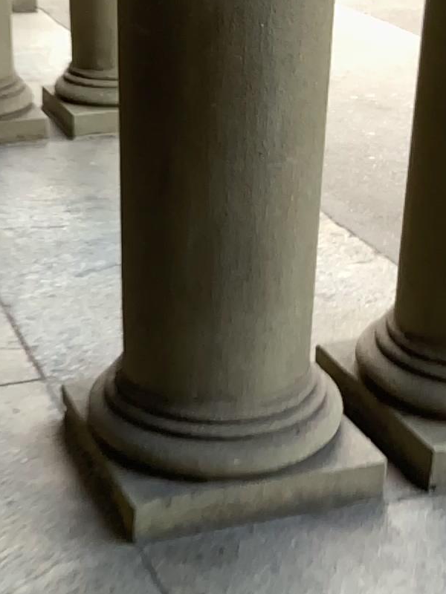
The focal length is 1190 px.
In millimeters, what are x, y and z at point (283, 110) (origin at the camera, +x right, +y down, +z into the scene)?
(110, -344, 2237)

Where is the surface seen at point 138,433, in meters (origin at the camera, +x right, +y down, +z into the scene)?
(-0.17, 0.28, 2.45)

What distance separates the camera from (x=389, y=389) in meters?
2.76

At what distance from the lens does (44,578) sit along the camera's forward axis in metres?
2.30

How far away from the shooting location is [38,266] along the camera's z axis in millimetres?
3779

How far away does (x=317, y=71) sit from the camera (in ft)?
7.41

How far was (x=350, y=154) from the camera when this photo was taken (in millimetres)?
4731

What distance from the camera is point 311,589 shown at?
231 centimetres

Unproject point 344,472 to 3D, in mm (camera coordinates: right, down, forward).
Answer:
(260, 377, 2574)

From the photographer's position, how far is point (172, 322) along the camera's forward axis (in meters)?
2.41

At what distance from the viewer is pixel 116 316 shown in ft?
10.9

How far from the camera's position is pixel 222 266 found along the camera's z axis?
2313 millimetres
